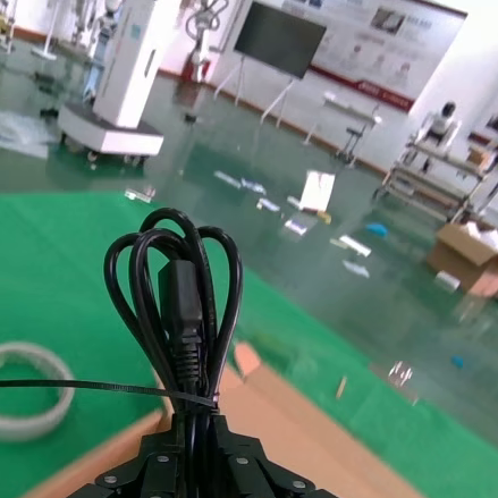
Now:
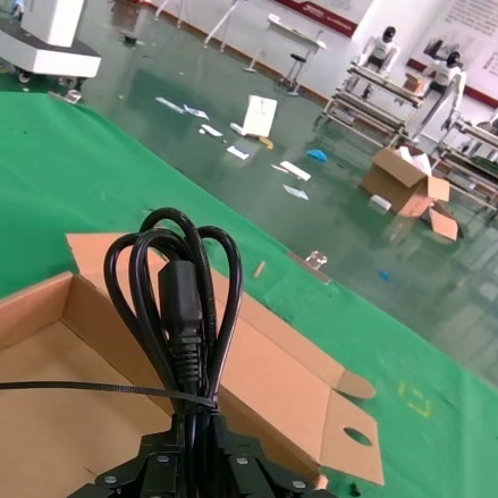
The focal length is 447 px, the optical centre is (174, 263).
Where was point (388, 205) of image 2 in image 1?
[456, 284]
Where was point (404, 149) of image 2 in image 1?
[471, 224]
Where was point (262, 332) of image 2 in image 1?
[352, 470]
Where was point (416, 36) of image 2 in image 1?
[478, 111]
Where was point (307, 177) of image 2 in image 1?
[368, 252]
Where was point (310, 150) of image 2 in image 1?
[369, 224]
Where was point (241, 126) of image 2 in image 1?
[298, 200]
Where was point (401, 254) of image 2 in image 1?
[472, 334]
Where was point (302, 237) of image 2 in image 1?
[363, 318]
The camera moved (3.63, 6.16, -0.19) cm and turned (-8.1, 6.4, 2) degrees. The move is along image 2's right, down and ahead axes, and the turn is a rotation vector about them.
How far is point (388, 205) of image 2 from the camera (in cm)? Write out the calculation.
In image 1: (456, 284)
Lens distortion: small
With the camera's turn undone = (456, 284) rotated by (8.1, -6.4, -2) degrees = (391, 213)
Disparity in y = 213 − 205 = 8 px, too small to triangulate
Depth by eye ≈ 389.7 cm
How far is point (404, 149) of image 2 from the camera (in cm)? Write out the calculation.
In image 1: (471, 224)
Lens distortion: small
With the camera's turn undone = (471, 224) rotated by (8.1, -6.4, -2) degrees = (407, 155)
Disparity in y = 155 − 149 = 6 px, too small to triangulate
Depth by eye ≈ 396.8 cm
